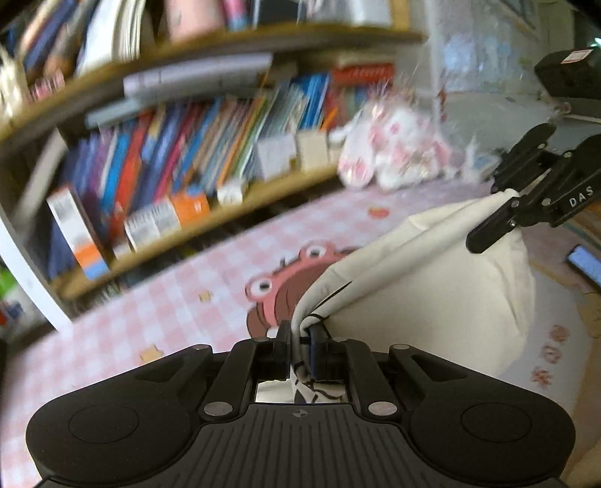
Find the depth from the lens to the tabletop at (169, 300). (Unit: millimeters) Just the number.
359

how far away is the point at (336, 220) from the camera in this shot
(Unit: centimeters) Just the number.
45.4

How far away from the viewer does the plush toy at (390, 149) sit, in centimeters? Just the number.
46.5

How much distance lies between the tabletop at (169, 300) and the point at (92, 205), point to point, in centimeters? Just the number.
22.1

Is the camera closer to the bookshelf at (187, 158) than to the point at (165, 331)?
No.

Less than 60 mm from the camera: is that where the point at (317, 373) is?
No.

